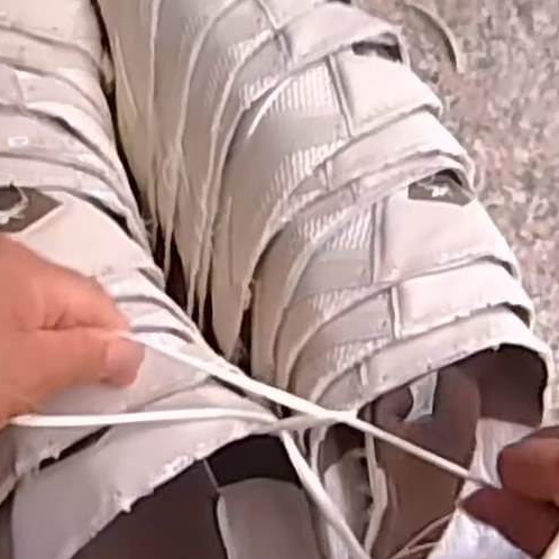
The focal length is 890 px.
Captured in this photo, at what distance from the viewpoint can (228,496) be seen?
44.3 centimetres

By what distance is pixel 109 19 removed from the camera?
0.468 meters

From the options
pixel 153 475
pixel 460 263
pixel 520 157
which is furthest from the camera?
pixel 520 157

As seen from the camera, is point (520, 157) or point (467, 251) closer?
point (467, 251)

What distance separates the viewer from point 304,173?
41.8 centimetres

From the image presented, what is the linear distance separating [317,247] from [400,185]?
51mm

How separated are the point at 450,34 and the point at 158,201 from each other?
0.229 meters

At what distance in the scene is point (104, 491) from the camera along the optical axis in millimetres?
364

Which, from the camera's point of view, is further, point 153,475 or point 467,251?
point 467,251

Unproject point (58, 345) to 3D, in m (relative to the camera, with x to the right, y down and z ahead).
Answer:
(-0.079, 0.024, 0.329)

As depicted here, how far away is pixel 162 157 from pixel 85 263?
0.077 m

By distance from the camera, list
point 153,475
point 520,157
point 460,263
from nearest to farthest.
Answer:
1. point 153,475
2. point 460,263
3. point 520,157

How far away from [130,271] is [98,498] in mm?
115

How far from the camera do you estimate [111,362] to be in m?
0.358

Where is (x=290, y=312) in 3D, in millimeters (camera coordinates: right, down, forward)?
(5, 15, 412)

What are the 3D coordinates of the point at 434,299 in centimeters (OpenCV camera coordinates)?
(7.0, 0.9, 39.6)

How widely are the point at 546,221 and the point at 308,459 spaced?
0.249 metres

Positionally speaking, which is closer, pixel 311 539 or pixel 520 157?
pixel 311 539

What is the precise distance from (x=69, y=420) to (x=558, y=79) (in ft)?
1.238

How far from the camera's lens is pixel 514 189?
21.91 inches

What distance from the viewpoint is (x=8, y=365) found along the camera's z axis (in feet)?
1.019

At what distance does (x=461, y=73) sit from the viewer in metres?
0.567

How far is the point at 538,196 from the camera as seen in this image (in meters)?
0.555
